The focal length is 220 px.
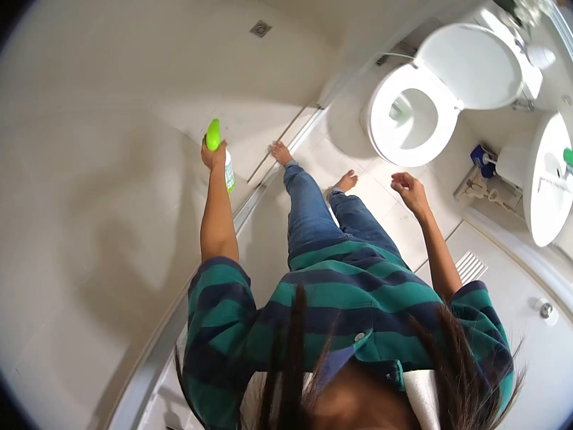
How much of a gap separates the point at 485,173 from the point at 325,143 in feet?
3.508

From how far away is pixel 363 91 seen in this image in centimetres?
95.4

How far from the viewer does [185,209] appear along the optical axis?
68.1 centimetres

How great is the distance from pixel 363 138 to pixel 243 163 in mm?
681

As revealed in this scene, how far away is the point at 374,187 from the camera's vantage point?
1.151 meters

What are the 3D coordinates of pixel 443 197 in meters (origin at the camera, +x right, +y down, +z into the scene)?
(0.978, -0.108, 1.116)

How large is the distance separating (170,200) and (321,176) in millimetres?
793

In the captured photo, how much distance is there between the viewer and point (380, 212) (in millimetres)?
1189

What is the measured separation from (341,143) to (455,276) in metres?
0.942

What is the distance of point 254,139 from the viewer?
3.732 ft

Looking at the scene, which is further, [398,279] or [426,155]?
[426,155]

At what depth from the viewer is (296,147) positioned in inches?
45.10

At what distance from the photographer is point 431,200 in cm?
115.6

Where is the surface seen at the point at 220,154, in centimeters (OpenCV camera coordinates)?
(-16.5, -14.8, 51.7)

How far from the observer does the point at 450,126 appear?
648 mm

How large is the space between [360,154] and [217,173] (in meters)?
0.875

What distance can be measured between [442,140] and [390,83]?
1.019ft

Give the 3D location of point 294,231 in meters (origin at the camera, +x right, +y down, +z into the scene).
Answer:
(0.022, 0.044, 0.601)

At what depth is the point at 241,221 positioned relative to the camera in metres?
0.812
